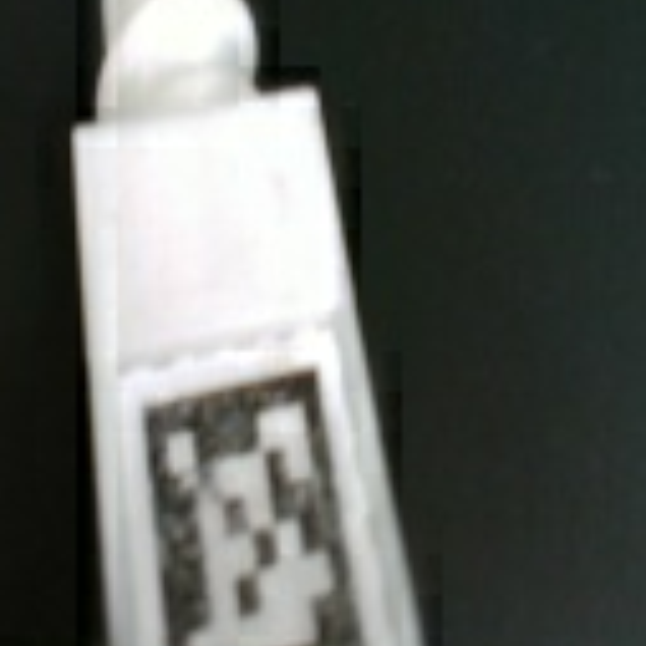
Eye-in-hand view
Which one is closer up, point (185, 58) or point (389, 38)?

point (185, 58)

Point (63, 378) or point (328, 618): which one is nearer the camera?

point (328, 618)

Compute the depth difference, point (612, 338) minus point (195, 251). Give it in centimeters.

~3.7 cm

